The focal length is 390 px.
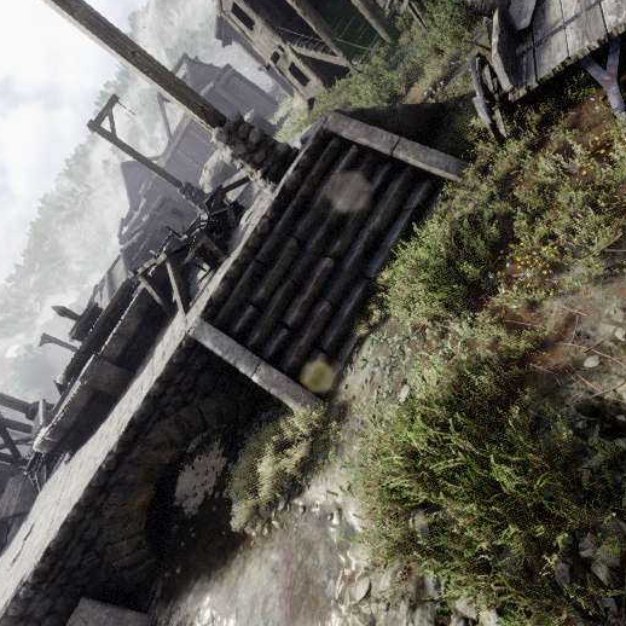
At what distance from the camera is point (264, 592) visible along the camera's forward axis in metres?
4.12

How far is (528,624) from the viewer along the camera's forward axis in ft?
6.73

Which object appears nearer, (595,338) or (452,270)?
(595,338)

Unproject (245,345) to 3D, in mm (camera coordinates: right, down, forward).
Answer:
(-964, 452, 5695)

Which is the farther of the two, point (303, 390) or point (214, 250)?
point (214, 250)

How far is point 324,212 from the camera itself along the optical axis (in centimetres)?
564

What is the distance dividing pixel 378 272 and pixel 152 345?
538 centimetres

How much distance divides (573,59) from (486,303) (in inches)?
97.6

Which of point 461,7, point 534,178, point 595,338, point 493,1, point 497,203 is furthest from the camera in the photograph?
point 461,7

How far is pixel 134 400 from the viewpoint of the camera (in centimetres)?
666

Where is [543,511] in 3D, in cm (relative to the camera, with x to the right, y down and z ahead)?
(132, 113, 220)

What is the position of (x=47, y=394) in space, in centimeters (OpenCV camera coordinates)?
(-4702, 1431, 7185)

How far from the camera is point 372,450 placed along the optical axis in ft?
12.5

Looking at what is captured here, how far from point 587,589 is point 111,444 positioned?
18.7ft

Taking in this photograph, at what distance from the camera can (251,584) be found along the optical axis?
4.34m

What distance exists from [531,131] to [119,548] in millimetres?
7796

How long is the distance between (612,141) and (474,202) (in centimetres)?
143

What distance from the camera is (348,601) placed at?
3.26m

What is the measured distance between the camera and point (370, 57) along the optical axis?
12664 mm

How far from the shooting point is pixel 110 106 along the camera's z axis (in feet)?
45.4

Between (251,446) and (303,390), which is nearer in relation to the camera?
(303,390)

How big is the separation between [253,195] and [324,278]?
375 centimetres

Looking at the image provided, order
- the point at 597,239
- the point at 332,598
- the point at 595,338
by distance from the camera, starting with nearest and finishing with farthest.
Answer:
1. the point at 595,338
2. the point at 597,239
3. the point at 332,598
